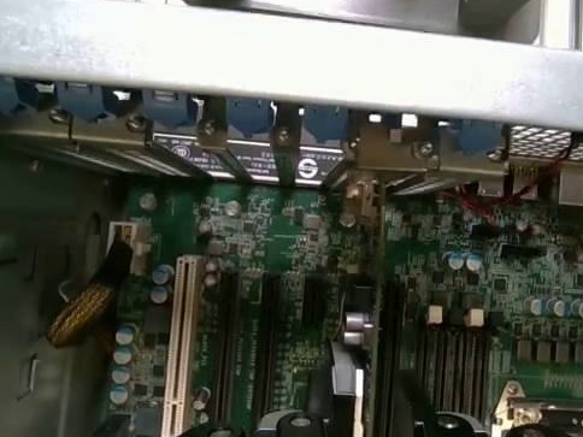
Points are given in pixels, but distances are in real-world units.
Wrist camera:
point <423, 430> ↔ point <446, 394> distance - 0.161 m
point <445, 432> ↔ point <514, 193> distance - 0.168 m
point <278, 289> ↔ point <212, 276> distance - 0.033 m
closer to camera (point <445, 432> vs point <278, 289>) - Point <445, 432>
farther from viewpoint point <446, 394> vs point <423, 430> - Point <446, 394>
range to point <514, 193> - 0.229 m
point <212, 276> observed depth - 0.236 m
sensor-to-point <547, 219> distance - 0.242 m
